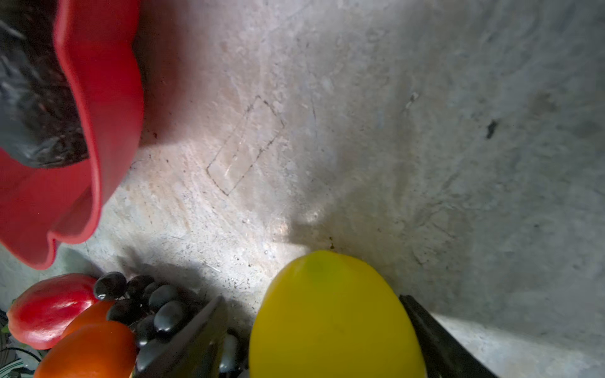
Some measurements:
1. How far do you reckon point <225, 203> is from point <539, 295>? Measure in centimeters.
roughly 14.5 centimeters
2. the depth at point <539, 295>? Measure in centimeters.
roughly 8.0 centimeters
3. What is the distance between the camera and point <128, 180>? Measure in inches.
roughly 5.9 inches
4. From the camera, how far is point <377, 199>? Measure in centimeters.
roughly 9.1 centimeters
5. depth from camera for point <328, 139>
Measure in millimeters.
roughly 91 millimeters
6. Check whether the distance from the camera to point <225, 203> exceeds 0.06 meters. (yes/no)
yes
